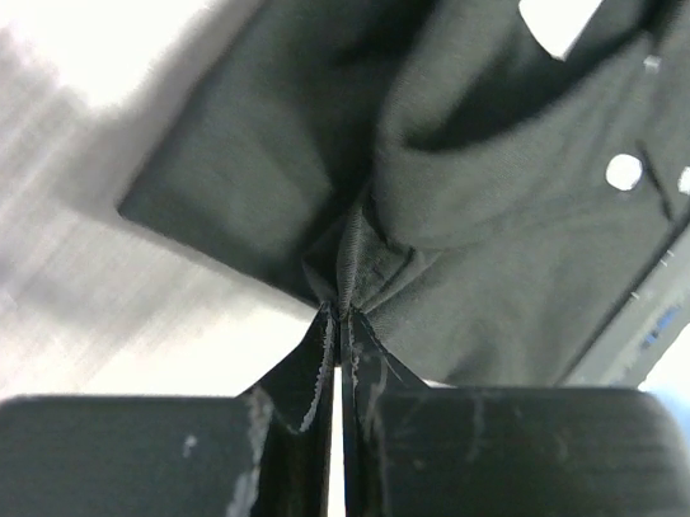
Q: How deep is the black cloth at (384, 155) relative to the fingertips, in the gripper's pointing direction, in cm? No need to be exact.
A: 4 cm
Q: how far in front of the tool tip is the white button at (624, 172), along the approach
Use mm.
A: 118 mm
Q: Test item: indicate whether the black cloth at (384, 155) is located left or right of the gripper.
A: Right
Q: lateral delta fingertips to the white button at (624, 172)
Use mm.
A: Right 147 mm
